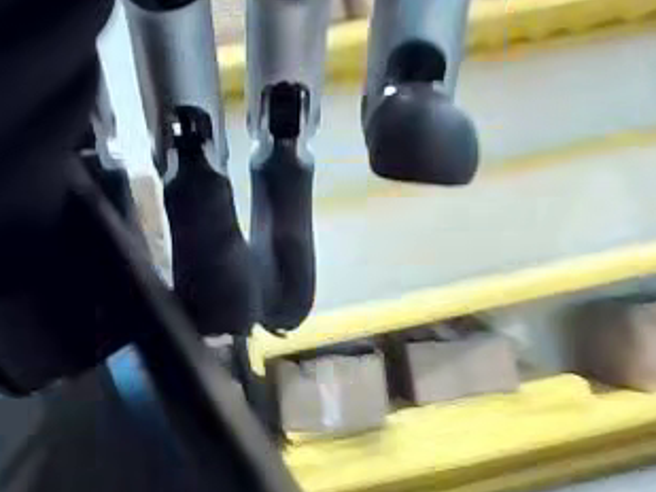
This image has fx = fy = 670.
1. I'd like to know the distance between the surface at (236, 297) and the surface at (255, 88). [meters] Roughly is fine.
Approximately 0.05 meters
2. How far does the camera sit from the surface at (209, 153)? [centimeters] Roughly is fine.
Approximately 15 centimeters
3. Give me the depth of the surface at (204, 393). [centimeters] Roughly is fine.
Approximately 9 centimeters
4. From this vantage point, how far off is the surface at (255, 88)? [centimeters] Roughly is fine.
Approximately 14 centimeters
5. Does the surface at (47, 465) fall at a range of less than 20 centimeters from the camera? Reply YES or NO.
YES
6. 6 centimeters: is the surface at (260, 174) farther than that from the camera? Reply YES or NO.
YES
